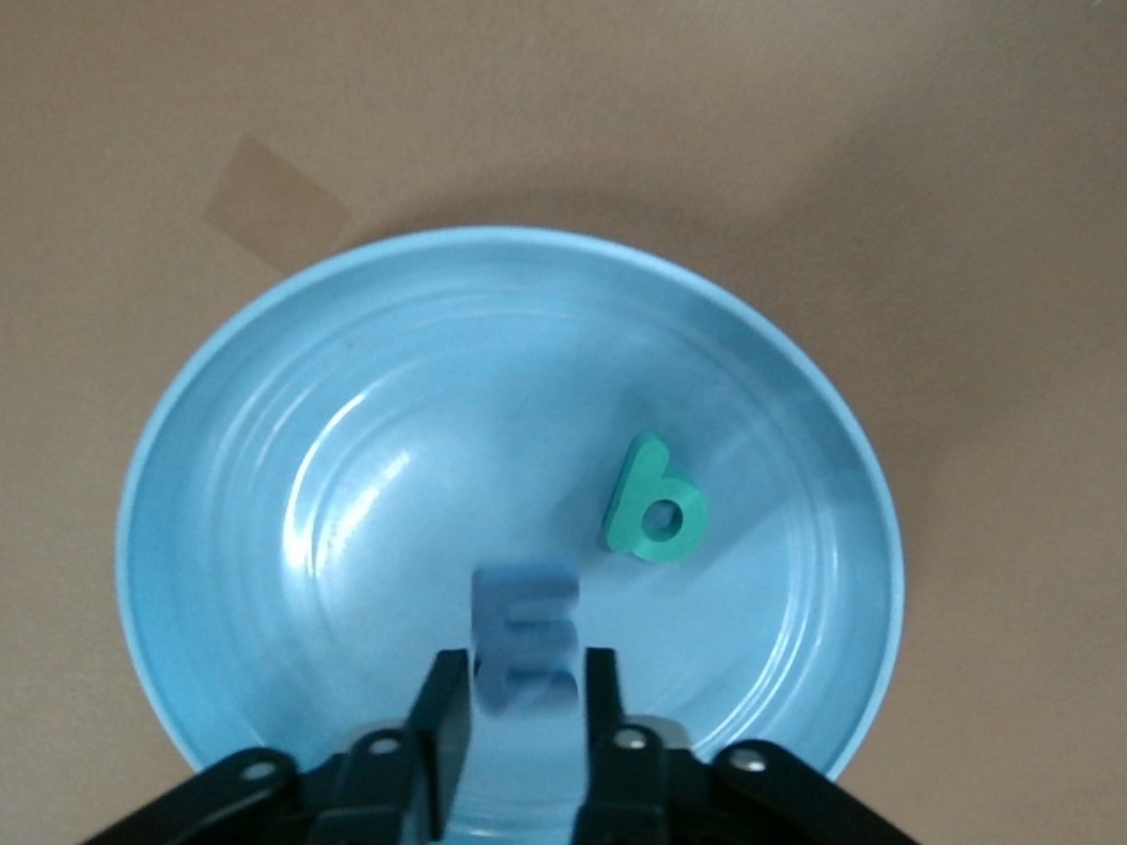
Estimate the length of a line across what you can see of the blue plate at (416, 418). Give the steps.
Actual span ≈ 18.2 cm
Edge pixels: (124, 494), (892, 504)
Apparent span = √((892 − 124)² + (504 − 494)²) = 768 px
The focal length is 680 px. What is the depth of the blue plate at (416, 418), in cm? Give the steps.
Distance = focal length × actual span ÷ apparent span = 680 × 18.2 ÷ 768 = 16.1 cm
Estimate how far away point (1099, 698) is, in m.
0.204
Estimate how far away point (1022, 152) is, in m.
0.159
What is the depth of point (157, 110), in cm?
16.0
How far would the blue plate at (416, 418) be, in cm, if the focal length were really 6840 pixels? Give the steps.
Distance = focal length × actual span ÷ apparent span = 6840 × 18.2 ÷ 768 = 162.1 cm
